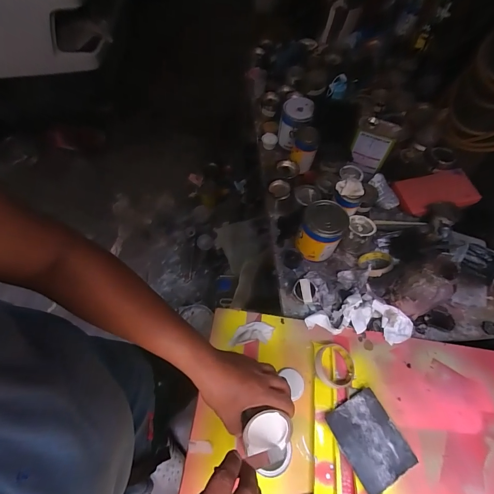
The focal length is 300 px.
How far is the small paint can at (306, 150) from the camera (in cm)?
87.6
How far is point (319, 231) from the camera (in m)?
0.70
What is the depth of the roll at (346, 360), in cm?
61.5
